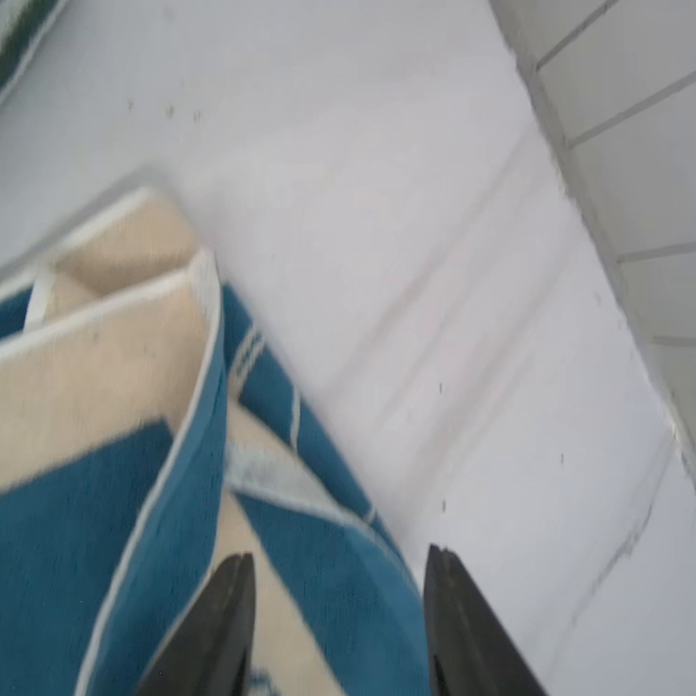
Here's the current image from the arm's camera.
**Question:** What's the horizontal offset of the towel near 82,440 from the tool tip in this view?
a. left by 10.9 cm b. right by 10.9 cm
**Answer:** a. left by 10.9 cm

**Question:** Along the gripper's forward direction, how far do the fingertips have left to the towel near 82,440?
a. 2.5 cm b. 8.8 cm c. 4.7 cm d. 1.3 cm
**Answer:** b. 8.8 cm

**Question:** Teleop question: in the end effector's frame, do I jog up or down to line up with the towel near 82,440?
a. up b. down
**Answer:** b. down

